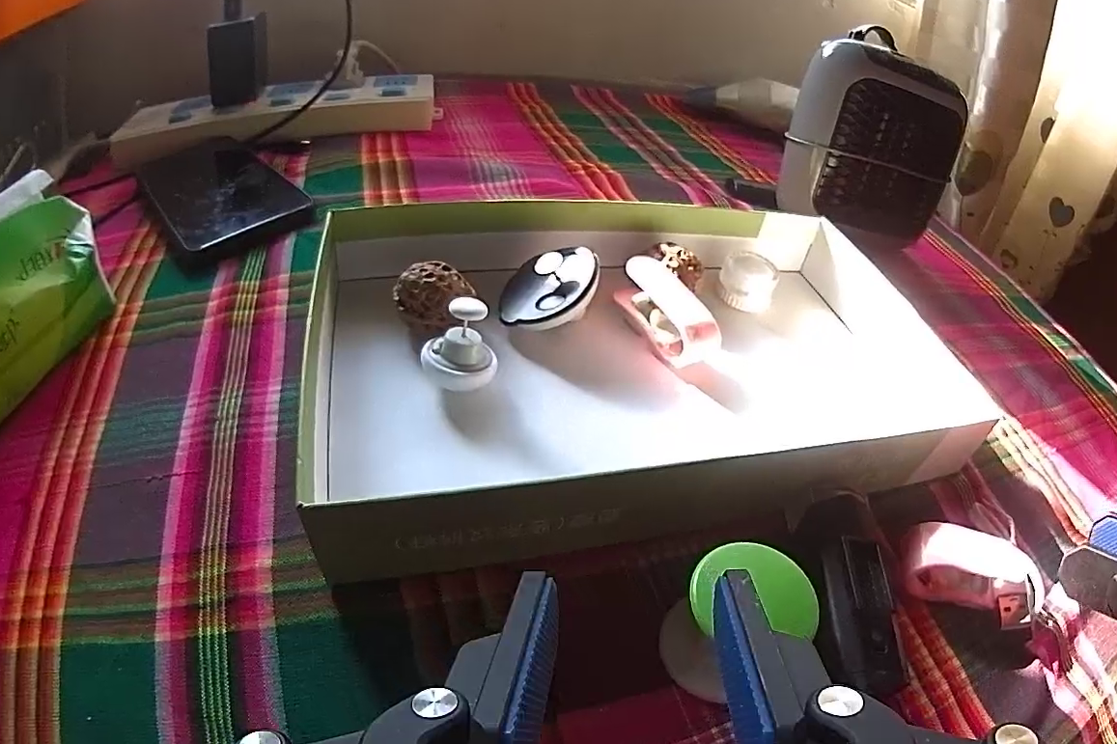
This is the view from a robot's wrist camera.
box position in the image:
597,525
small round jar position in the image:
748,276
